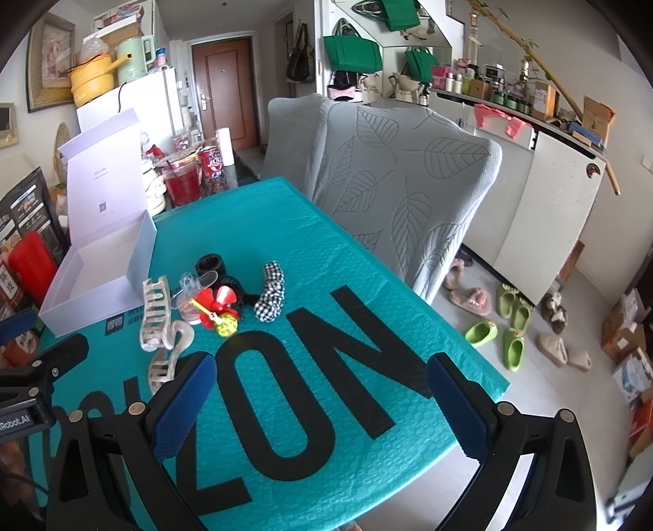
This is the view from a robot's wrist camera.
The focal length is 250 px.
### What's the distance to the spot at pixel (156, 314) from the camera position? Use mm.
About 218 millimeters

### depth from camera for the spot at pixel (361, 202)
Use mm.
About 546 millimeters

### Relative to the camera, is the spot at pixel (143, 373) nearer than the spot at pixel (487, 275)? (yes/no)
Yes

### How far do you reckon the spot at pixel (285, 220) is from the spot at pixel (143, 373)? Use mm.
About 328 millimeters

